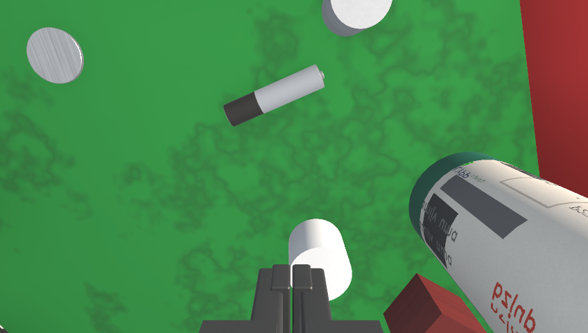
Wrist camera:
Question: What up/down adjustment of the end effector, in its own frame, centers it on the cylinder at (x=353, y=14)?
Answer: Up 10 centimetres

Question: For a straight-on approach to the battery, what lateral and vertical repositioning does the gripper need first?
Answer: Left 1 centimetre, up 7 centimetres

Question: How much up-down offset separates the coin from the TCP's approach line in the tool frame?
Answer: Up 9 centimetres

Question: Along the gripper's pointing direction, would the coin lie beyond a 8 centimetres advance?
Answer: No

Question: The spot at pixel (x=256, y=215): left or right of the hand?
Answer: Left

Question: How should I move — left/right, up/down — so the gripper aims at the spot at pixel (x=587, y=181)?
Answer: Right 12 centimetres, up 4 centimetres

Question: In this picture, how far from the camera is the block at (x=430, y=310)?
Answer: 16 centimetres

